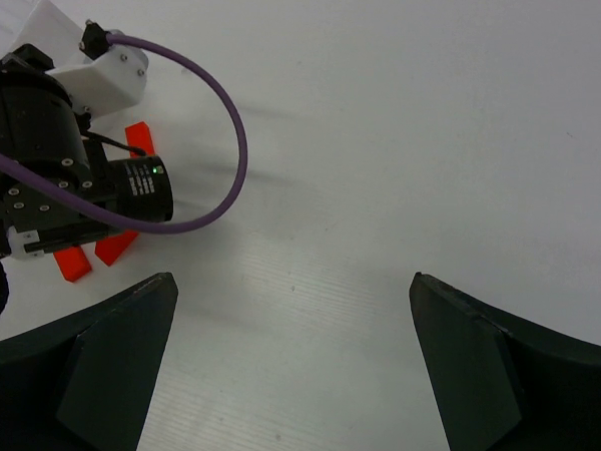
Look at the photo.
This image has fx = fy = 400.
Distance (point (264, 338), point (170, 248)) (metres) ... 0.137
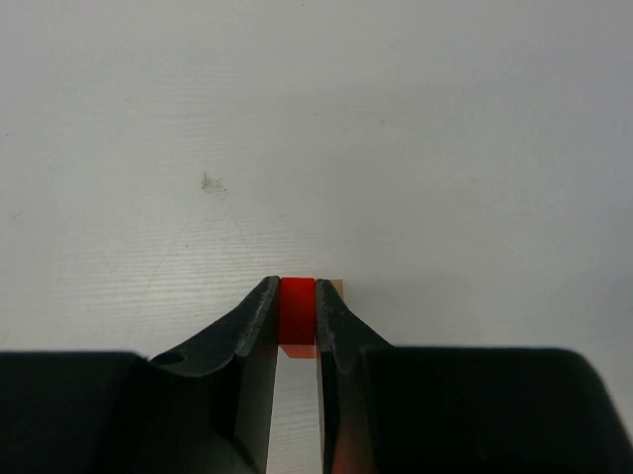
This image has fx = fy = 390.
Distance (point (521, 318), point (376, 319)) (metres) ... 0.114
